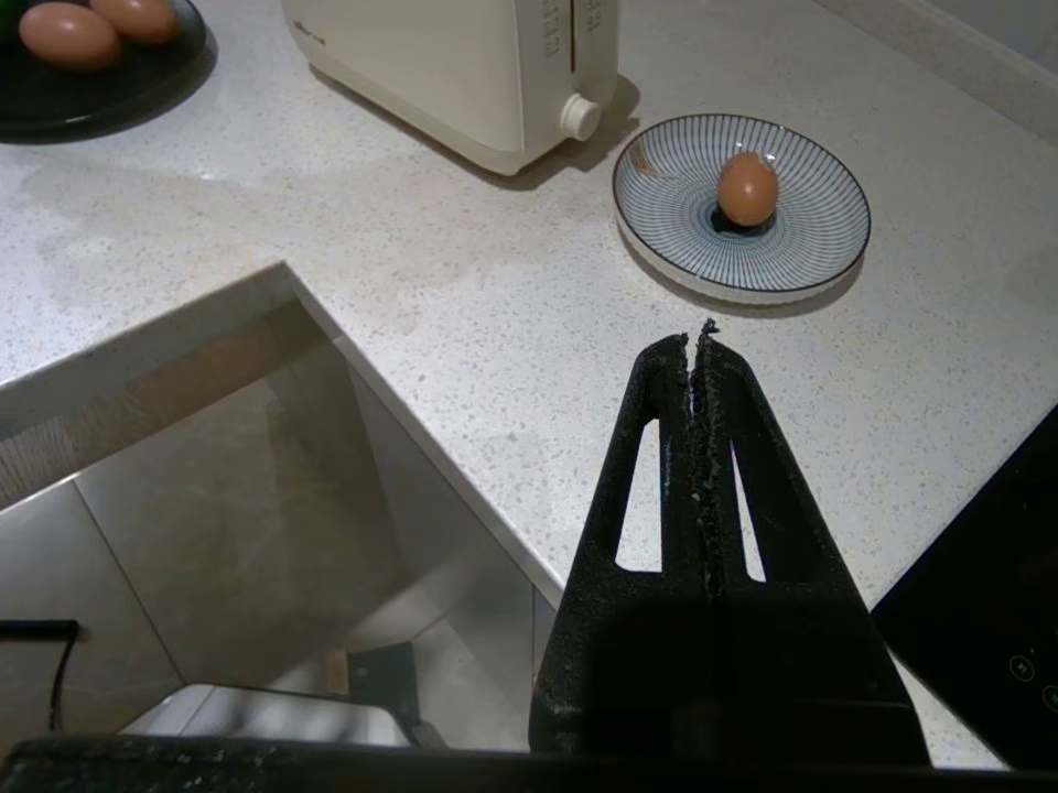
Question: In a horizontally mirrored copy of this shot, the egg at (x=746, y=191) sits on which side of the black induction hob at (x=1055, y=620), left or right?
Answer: right

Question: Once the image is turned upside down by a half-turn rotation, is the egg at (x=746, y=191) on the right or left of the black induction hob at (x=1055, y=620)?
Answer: right

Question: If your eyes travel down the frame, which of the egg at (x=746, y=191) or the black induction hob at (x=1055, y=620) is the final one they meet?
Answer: the black induction hob

